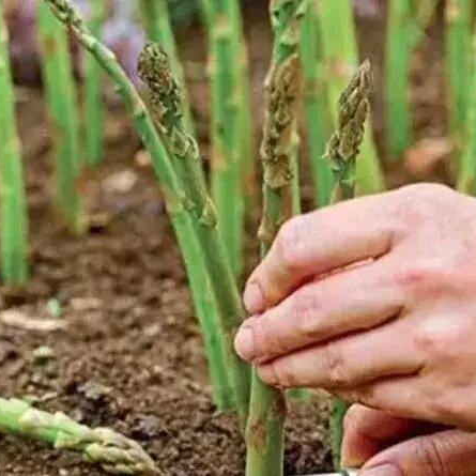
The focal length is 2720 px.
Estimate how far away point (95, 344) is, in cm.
126.3
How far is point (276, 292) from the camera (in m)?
0.943
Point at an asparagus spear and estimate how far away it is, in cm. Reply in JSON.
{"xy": [344, 188], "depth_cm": 98.4}
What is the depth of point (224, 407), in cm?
114.7
